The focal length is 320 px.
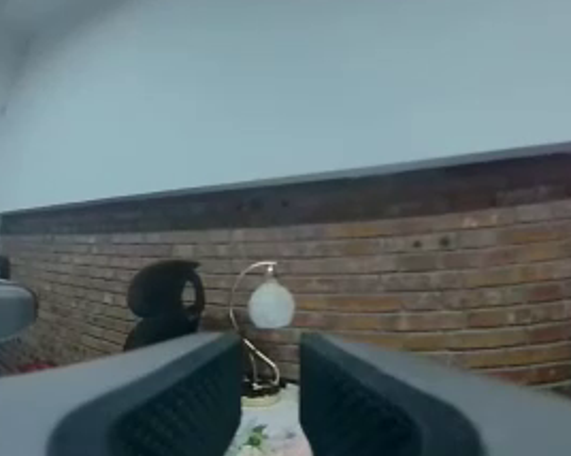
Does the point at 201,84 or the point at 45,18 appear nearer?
the point at 201,84

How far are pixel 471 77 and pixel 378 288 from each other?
2.340 ft

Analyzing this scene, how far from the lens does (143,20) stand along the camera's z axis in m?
1.490

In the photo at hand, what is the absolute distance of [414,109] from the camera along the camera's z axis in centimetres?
88.2

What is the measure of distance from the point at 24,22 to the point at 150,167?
97.71 inches

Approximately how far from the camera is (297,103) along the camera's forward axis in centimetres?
103.8

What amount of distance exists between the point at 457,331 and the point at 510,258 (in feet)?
0.867

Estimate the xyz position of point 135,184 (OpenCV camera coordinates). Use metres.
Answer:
(-0.650, -0.176, 1.298)

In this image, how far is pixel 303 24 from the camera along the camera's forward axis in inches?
42.17

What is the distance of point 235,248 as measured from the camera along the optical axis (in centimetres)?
121.4

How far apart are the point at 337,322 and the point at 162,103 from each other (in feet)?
3.775

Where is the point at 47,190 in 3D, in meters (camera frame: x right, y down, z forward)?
(-1.387, -0.175, 1.609)

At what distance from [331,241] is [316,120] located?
16.07 inches

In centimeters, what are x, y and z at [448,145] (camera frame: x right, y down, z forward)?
(46.6, -22.2, 83.3)

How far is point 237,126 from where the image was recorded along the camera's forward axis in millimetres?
1121

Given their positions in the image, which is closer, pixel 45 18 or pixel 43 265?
pixel 43 265

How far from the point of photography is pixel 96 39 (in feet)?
5.484

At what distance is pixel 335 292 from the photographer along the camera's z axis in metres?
1.047

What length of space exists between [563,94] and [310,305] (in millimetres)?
1026

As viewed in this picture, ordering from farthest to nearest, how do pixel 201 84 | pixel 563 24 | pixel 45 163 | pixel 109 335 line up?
pixel 45 163 → pixel 109 335 → pixel 201 84 → pixel 563 24

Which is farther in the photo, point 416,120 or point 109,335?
point 109,335

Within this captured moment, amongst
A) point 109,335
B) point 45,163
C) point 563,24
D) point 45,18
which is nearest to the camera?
point 563,24

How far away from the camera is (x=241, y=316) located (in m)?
1.167
